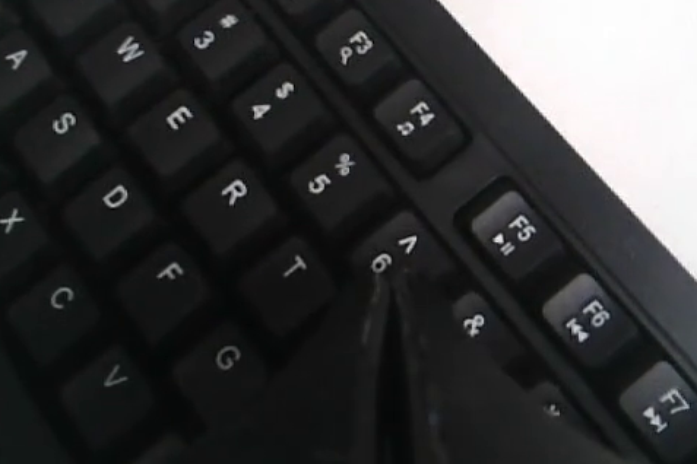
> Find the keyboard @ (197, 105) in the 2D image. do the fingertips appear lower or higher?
lower
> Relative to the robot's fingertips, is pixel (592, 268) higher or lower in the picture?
higher
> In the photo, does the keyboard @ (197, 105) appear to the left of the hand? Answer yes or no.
yes
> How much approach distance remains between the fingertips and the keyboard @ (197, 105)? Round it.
roughly 4 centimeters
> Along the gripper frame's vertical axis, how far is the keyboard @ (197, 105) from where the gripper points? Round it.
up by 3 centimeters
